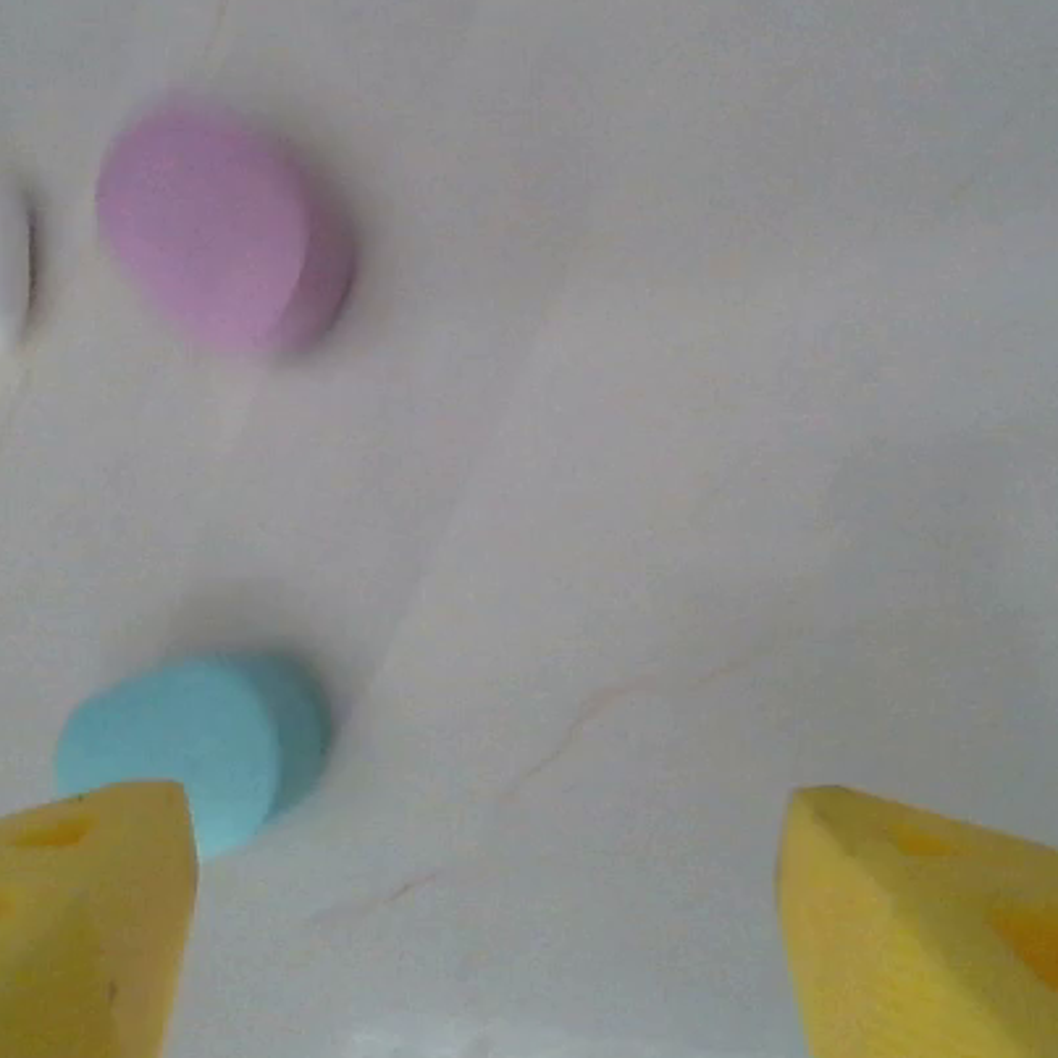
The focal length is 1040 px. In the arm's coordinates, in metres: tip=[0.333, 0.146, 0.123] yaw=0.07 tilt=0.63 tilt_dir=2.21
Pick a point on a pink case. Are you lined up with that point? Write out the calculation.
Pink case: at (224, 227)
Spot straight below the gripper: (693, 674)
Error right in the picture: about -0.089 m
Error up in the picture: about 0.087 m
Picture right, in the arm's axes = (cos(yaw), sin(yaw)) = (cos(0.07), sin(0.07)) = (0.998, 0.070)
Picture up, in the arm's axes = (-sin(yaw), cos(yaw)) = (-0.070, 0.998)
Move = error right * picture right + error up * picture up = -0.089 * (0.998, 0.070) + 0.087 * (-0.070, 0.998) = (-0.095, 0.081) m
Target = tip + move = (0.333, 0.146) + (-0.095, 0.081) = (0.238, 0.227) m
Length of the move = sqrt((-0.095)^2 + 0.081^2) = 0.125 m
Lined up (within 0.02 m)? 0.125 >= 0.02, so no
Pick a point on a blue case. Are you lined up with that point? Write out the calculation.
Blue case: at (195, 746)
Spot straight below the gripper: (693, 674)
Error right in the picture: about -0.099 m
Error up in the picture: about -0.019 m
Picture right, in the arm's axes = (cos(yaw), sin(yaw)) = (cos(0.07), sin(0.07)) = (0.998, 0.070)
Picture up, in the arm's axes = (-sin(yaw), cos(yaw)) = (-0.070, 0.998)
Move = error right * picture right + error up * picture up = -0.099 * (0.998, 0.070) + (-0.019) * (-0.070, 0.998) = (-0.097, -0.026) m
Target = tip + move = (0.333, 0.146) + (-0.097, -0.026) = (0.236, 0.120) m
Length of the move = sqrt((-0.097)^2 + (-0.026)^2) = 0.100 m
Lined up (within 0.02 m)? 0.100 >= 0.02, so no
